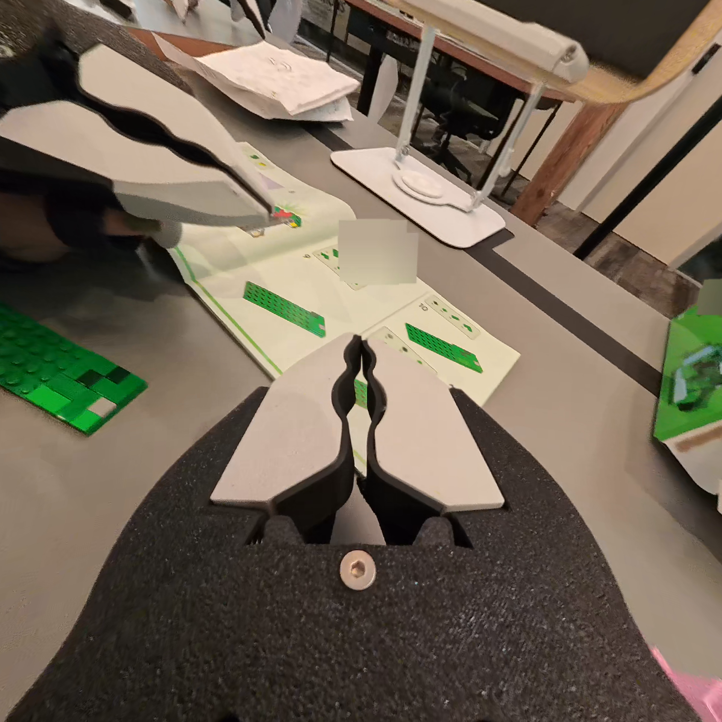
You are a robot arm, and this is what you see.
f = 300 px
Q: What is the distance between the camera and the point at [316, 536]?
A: 5.5 inches
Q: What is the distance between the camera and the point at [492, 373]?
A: 9.4 inches
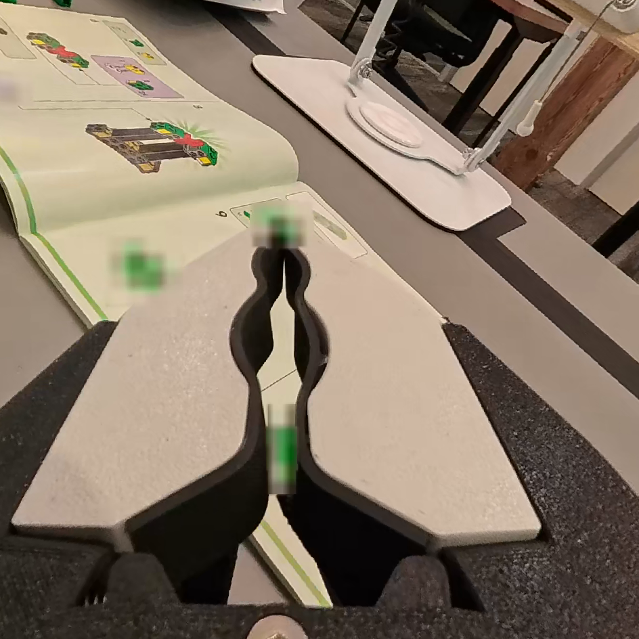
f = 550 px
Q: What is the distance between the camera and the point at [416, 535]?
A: 2.6 inches
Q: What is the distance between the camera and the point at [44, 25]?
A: 12.3 inches
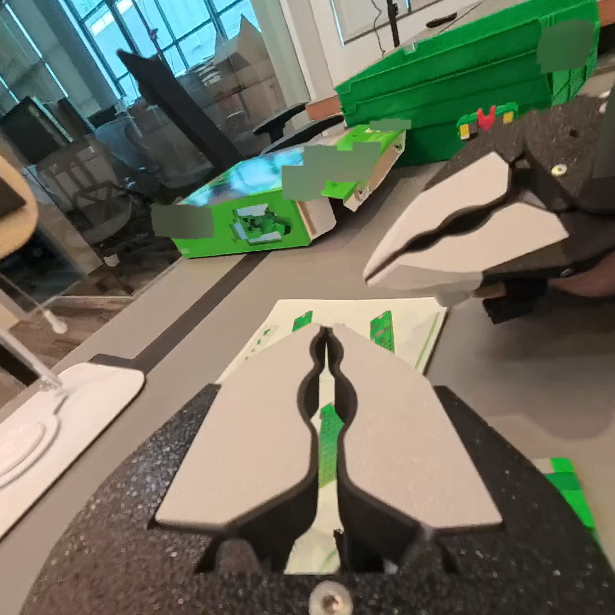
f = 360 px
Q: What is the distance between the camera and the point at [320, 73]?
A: 163.6 inches
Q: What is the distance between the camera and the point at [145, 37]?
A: 194.1 inches
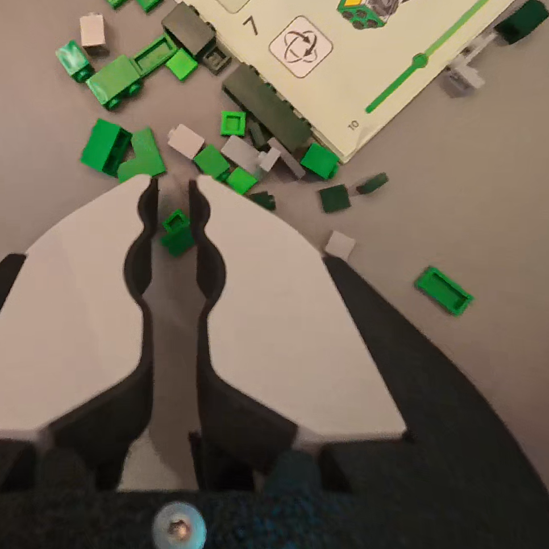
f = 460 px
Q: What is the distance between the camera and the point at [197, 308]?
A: 6.2 inches
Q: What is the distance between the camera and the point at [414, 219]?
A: 6.4 inches
